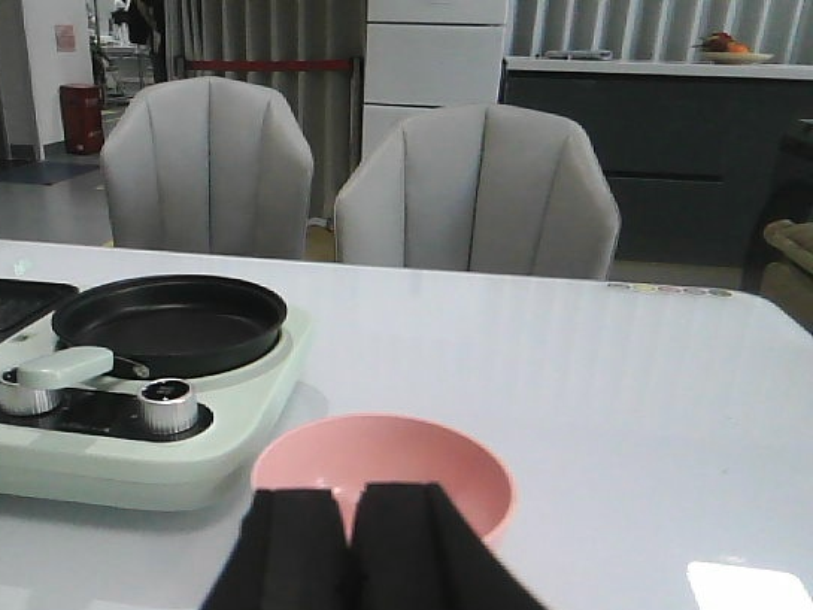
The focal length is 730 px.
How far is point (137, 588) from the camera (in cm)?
37.9
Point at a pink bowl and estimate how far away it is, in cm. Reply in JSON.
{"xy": [340, 454], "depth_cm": 42.3}
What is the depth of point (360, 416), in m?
0.429
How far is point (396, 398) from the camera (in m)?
0.583
